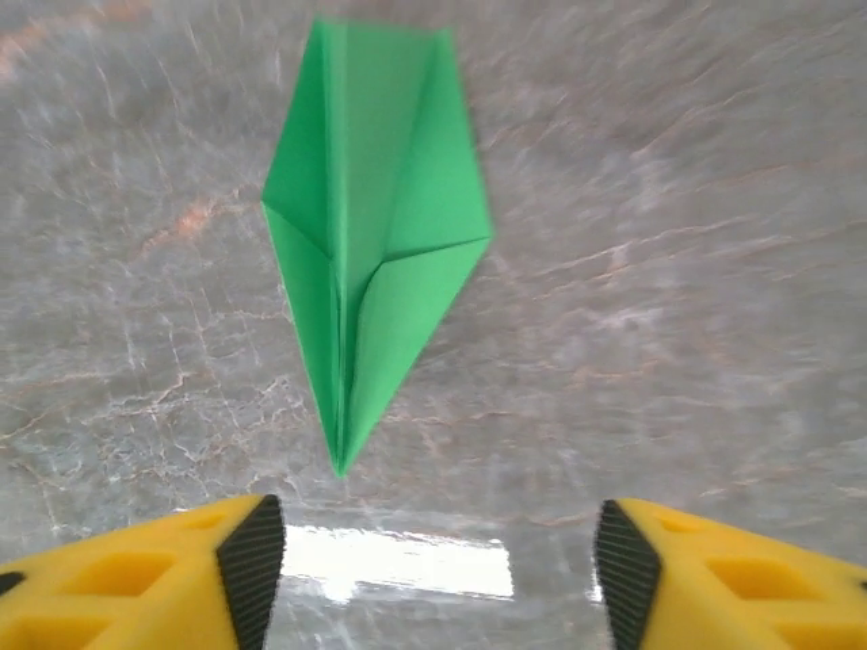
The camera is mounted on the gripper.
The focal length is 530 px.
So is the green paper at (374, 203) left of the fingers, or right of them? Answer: Left.
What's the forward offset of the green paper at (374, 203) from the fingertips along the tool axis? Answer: 15.6 cm.
